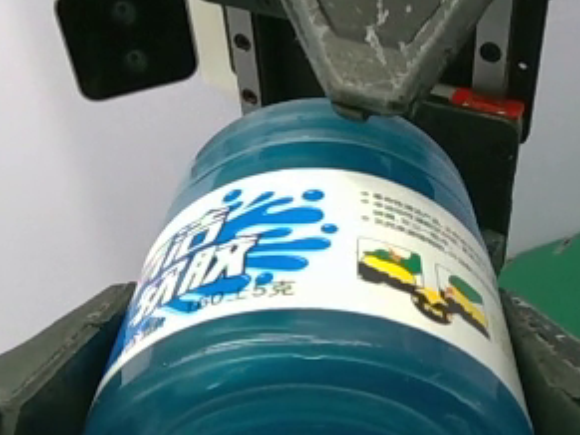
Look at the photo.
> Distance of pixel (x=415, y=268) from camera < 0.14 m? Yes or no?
Yes.
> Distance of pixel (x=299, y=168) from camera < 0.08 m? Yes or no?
No.
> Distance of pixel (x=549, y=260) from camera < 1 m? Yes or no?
Yes.
